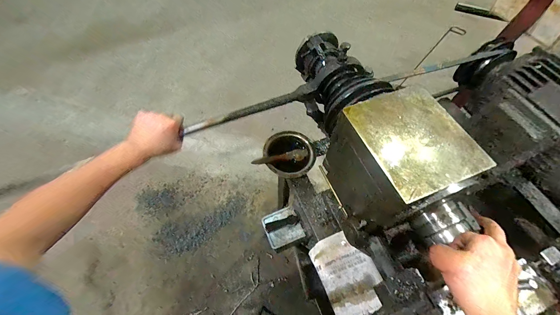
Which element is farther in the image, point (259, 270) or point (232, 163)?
point (232, 163)

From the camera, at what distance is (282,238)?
64.6 cm

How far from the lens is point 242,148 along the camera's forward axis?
1.55 m

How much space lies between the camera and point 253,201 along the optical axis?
4.589 feet

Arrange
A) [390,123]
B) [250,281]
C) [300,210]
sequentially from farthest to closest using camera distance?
[250,281]
[300,210]
[390,123]

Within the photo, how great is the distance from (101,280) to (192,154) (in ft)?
2.48

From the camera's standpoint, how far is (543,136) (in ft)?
1.41

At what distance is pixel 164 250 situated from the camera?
4.202ft

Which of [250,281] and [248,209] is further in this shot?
[248,209]

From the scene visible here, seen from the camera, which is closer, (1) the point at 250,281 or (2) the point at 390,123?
(2) the point at 390,123

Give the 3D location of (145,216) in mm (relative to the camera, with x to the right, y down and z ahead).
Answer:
(-740, 326, 1364)

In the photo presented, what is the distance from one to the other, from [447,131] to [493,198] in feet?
3.06

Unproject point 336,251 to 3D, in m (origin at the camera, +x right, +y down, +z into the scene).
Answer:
(0.128, 0.212, 0.561)

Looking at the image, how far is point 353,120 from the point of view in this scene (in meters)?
0.39

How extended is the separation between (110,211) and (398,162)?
4.905 ft

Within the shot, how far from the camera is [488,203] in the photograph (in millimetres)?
1043

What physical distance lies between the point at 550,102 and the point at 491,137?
10.1 cm

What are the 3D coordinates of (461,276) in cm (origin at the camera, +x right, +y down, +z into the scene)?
(20.7, 13.6, 28.4)

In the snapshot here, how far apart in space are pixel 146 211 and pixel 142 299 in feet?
1.41

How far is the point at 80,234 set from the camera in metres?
1.22

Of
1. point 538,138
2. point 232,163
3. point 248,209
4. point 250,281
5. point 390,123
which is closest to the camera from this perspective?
point 390,123

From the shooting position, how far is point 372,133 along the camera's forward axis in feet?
1.24

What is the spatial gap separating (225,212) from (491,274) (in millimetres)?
1208
